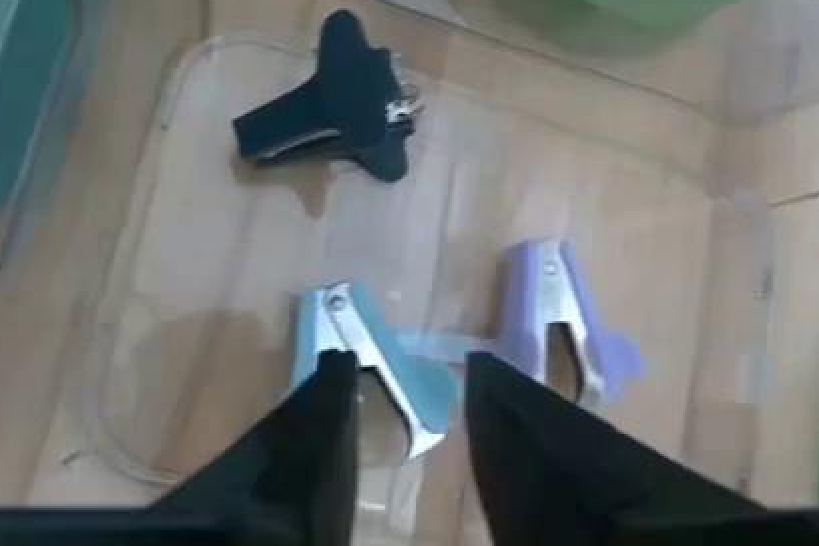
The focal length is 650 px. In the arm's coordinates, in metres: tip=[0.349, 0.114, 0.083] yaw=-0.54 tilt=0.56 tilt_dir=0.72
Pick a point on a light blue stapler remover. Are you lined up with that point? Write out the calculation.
Light blue stapler remover: at (341, 323)
Spot straight below the gripper: (336, 390)
Gap right in the picture ≈ -0.001 m
Gap up in the picture ≈ 0.019 m
Picture right, in the arm's axes = (cos(yaw), sin(yaw)) = (cos(-0.54), sin(-0.54)) = (0.858, -0.514)
Picture up, in the arm's axes = (-sin(yaw), cos(yaw)) = (0.514, 0.858)
Move = gap right * picture right + gap up * picture up = -0.001 * (0.858, -0.514) + 0.019 * (0.514, 0.858) = (0.009, 0.017) m
Target = tip + move = (0.349, 0.114) + (0.009, 0.017) = (0.358, 0.131) m
Length of the move = sqrt(0.009^2 + 0.017^2) = 0.019 m
Lined up (within 0.02 m)? 0.019 < 0.02, so yes
